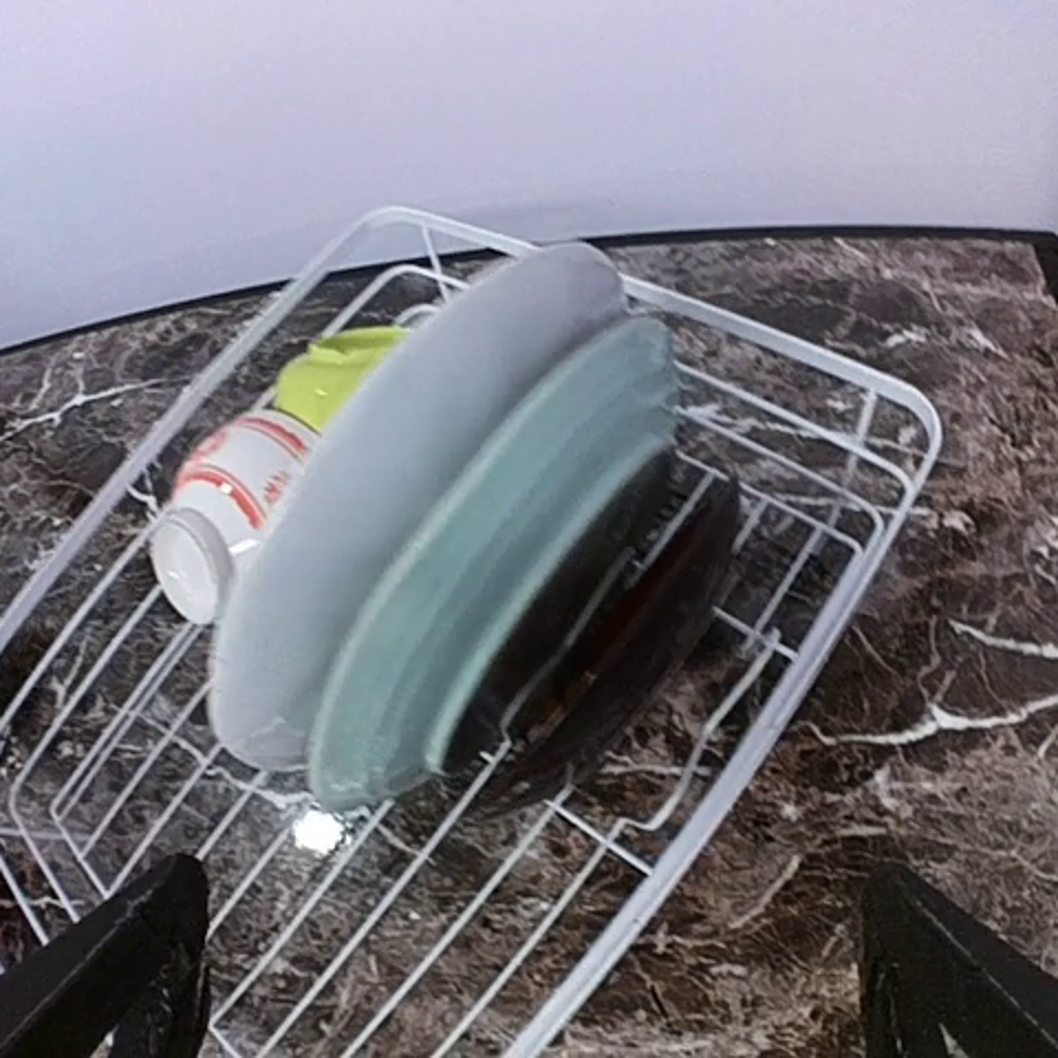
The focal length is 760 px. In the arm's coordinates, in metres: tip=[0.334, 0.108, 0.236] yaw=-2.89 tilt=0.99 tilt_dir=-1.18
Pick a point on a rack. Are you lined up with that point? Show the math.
Rack: pixel (415, 924)
Spot straight below the gripper: (626, 922)
Gap right in the image: about -0.107 m
Gap up in the image: about 0.001 m
Image right, in the arm's axes = (cos(yaw), sin(yaw)) = (cos(-2.89), sin(-2.89)) = (-0.969, -0.249)
Image up, in the arm's axes = (-sin(yaw), cos(yaw)) = (0.249, -0.969)
Move = gap right * image right + gap up * image up = -0.107 * (-0.969, -0.249) + 0.001 * (0.249, -0.969) = (0.104, 0.026) m
New position = tip + move = (0.334, 0.108) + (0.104, 0.026) = (0.438, 0.134) m
Length of the move = sqrt(0.104^2 + 0.026^2) = 0.107 m
Lined up (within 0.02 m)? 0.107 >= 0.02, so no
